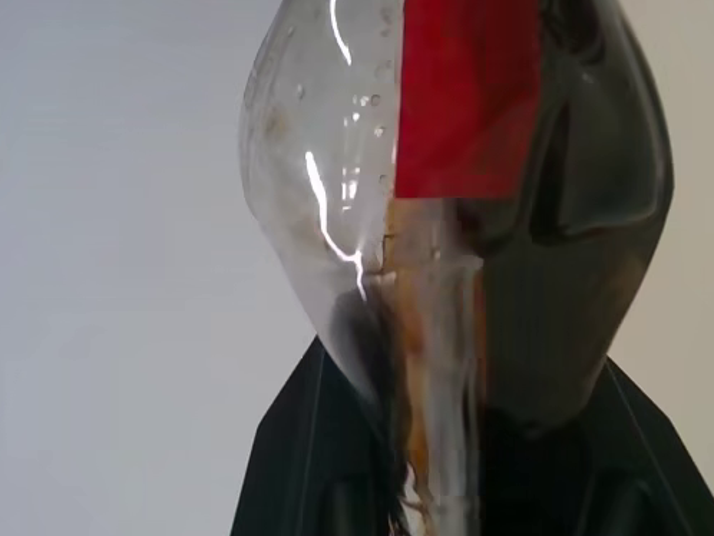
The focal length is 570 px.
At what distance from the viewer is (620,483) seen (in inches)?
2.46

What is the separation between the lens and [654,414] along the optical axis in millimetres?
69

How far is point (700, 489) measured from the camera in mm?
61

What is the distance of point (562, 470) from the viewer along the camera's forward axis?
0.07 m

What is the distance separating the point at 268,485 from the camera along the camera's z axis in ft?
0.20

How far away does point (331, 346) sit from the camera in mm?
68

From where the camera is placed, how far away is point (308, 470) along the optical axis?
0.207ft

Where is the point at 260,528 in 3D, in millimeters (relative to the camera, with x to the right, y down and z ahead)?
(-10, 27, 59)

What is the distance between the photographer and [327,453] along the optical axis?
2.54 inches

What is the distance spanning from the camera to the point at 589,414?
0.07m
